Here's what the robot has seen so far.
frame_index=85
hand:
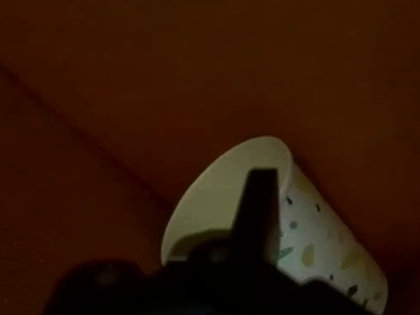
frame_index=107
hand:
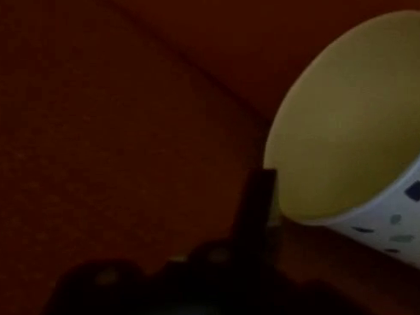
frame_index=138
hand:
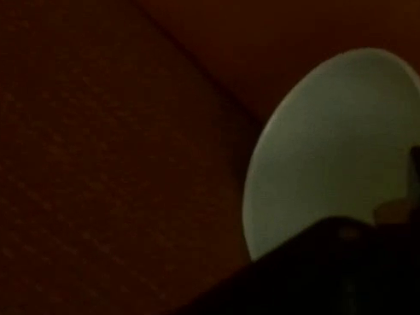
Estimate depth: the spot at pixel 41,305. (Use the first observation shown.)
The distance from the camera to the spot at pixel 41,305 is 10.4 inches.
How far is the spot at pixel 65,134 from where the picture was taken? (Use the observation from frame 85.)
The distance from the camera to the spot at pixel 65,134 is 14.3 inches.
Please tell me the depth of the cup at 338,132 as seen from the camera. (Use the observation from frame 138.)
The distance between the lens and the cup at 338,132 is 8.4 inches.
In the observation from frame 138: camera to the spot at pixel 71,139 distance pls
The camera sees the spot at pixel 71,139 at a depth of 6.5 inches.
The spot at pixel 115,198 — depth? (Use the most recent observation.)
The camera's distance to the spot at pixel 115,198 comes out to 6.6 inches.
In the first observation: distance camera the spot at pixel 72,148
From the lens, the spot at pixel 72,148 is about 14.2 inches away.
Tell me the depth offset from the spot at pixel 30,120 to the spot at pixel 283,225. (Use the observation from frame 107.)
Subtracting the depth of the spot at pixel 30,120 from that of the spot at pixel 283,225 gives 2.1 inches.
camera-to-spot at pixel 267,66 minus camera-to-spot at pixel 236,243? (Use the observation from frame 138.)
Relative to the spot at pixel 236,243, the spot at pixel 267,66 is further back by 1.4 inches.
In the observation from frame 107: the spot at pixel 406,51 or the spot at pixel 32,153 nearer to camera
Comparing the spot at pixel 406,51 and the spot at pixel 32,153, the smaller distance from the camera belongs to the spot at pixel 32,153.
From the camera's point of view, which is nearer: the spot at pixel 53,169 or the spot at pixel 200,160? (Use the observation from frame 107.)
In the depth comparison of the spot at pixel 53,169 and the spot at pixel 200,160, the closer one is the spot at pixel 53,169.
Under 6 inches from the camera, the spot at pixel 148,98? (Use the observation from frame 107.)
No.
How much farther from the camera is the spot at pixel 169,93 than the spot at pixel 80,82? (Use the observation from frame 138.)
The spot at pixel 169,93 is more remote from the camera than the spot at pixel 80,82 by 1.4 inches.
